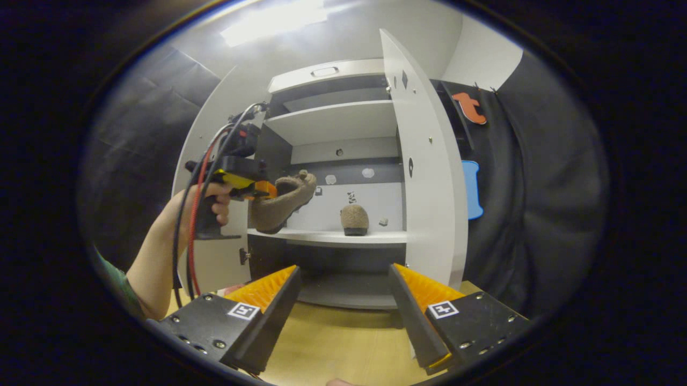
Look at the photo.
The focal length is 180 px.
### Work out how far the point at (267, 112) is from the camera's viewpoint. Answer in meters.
Approximately 0.539 meters.

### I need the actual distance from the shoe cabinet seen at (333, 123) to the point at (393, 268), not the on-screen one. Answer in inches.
Approximately 23.8 inches.

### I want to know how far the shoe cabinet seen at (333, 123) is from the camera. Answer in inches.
Approximately 23.3 inches.

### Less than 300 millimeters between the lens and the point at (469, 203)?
No.

